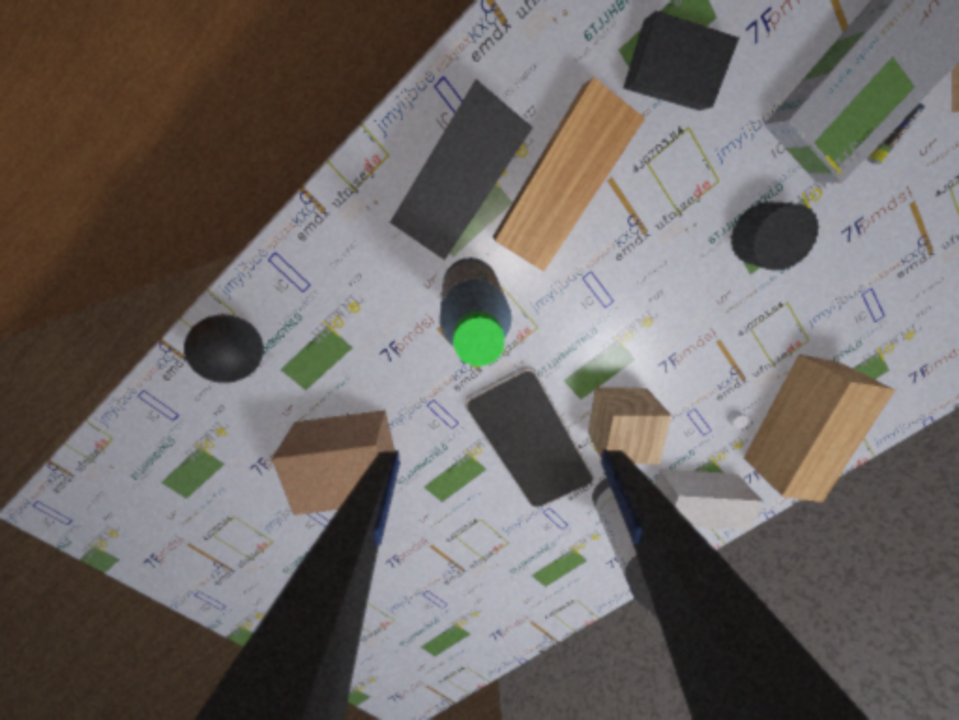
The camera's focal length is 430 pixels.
<question>How far to go forward till I'm level with the box at x=328, y=458?</question>
<answer>~15.3 centimeters</answer>
<question>Is the block at x=461, y=171 left or right of the robot hand?</question>
<answer>left</answer>
<question>alignment move for the box at x=328, y=458?</question>
<answer>left 13.5 centimeters, down 12.4 centimeters</answer>
<question>Compute the x-y correction (tool frame, no approach) needed to point the gripper at the bottle at x=474, y=302.</question>
<answer>left 1.0 centimeters, up 2.7 centimeters</answer>
